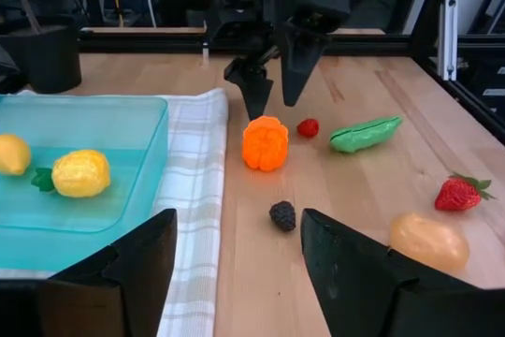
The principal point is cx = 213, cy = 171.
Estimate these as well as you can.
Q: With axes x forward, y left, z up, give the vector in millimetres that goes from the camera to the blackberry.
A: (272, -62, -36)
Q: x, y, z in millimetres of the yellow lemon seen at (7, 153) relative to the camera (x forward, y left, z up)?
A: (315, 215, 19)
